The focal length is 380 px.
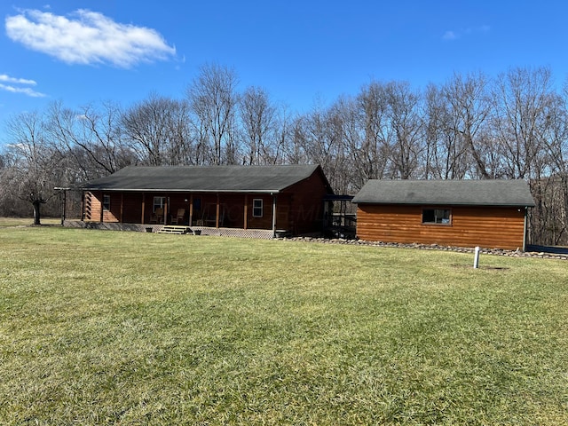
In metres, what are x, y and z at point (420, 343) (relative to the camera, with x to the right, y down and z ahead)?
(1.54, 1.47, 4.34)

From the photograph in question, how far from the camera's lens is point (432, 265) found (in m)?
10.5

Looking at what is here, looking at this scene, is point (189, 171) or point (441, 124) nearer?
point (189, 171)

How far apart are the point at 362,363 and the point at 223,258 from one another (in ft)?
24.9

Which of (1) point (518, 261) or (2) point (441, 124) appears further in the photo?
(2) point (441, 124)

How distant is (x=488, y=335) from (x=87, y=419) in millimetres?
4342

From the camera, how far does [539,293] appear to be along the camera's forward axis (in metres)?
7.19

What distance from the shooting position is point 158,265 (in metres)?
9.35

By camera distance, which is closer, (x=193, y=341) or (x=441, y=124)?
(x=193, y=341)

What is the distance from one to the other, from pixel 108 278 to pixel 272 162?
3112 centimetres

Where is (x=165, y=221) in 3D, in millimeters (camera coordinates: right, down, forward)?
(-6850, 487, 22219)

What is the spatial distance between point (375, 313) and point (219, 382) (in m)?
2.85

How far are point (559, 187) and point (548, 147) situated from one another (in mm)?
3019

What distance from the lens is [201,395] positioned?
10.1 feet

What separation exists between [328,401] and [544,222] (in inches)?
1227

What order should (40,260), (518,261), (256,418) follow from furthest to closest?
(518,261) → (40,260) → (256,418)

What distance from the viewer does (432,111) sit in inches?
1280

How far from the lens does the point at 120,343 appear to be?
13.6 ft

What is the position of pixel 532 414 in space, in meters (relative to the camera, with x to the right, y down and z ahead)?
(1.87, 1.51, 2.89)

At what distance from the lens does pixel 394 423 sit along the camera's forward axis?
2744 millimetres

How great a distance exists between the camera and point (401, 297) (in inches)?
256

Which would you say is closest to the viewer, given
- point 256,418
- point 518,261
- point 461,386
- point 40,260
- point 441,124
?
point 256,418

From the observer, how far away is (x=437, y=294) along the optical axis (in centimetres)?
687
